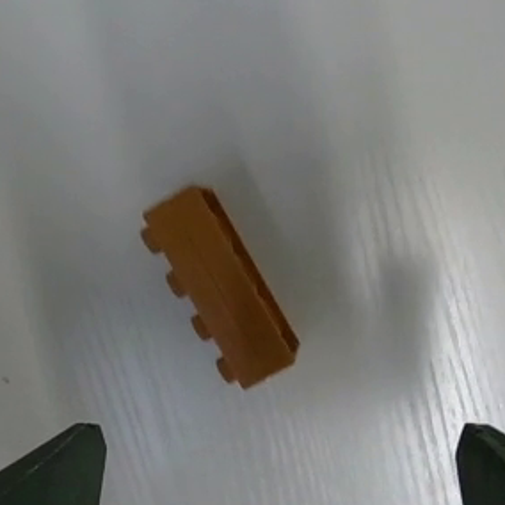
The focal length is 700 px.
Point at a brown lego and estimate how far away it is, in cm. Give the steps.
Location: (191, 228)
Opposite edges: (169, 199), (269, 376)
Apparent size = √((269 - 169)² + (376 - 199)²) = 203 px
Physical size ≈ 6.2 cm
Depth = focal length · physical size / apparent size = 700 · 6.2 / 203 = 21.4 cm
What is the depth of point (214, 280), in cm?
21.3
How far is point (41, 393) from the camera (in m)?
0.253
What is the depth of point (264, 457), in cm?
25.2
